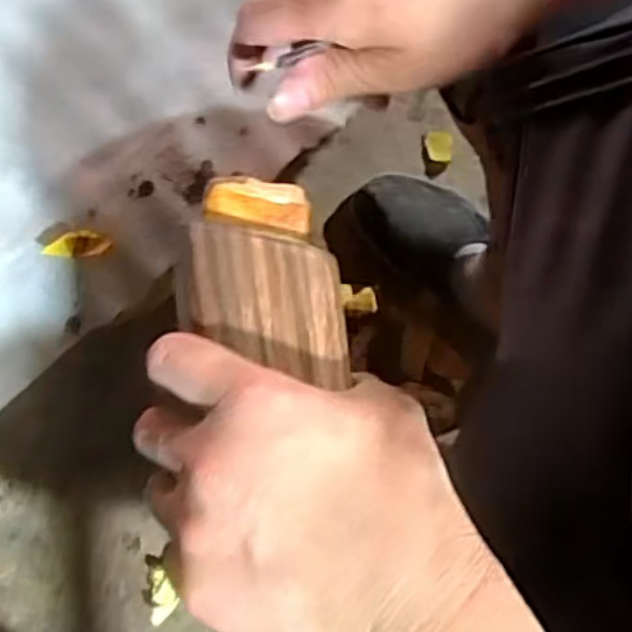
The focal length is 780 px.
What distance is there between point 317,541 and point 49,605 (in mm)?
559

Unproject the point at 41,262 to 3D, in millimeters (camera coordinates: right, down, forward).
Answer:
(-224, -44, 625)

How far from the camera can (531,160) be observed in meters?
0.42

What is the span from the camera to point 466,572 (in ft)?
0.85

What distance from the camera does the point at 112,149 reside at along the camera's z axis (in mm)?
653

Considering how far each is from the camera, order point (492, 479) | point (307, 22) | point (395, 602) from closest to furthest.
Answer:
point (395, 602), point (307, 22), point (492, 479)

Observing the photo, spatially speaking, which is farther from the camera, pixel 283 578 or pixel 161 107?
pixel 161 107

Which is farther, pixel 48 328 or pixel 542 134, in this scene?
pixel 48 328

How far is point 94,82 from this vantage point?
667 mm

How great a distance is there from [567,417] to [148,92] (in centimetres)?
45.3

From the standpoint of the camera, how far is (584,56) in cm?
41.9

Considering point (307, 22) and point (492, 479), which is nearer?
point (307, 22)

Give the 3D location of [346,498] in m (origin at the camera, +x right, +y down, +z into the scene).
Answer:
(0.009, 0.057, 0.262)

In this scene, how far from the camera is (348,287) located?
783 millimetres

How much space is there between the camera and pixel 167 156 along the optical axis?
654 millimetres

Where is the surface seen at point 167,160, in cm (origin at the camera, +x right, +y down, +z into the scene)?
(-12.8, -13.5, 65.4)

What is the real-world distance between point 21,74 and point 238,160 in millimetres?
217

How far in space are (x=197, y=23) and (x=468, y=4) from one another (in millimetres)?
461

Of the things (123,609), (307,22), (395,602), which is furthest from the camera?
(123,609)

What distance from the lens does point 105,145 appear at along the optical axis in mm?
654

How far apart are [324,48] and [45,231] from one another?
39.2 cm

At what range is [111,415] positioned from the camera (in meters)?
0.81

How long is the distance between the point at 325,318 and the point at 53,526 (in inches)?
20.87
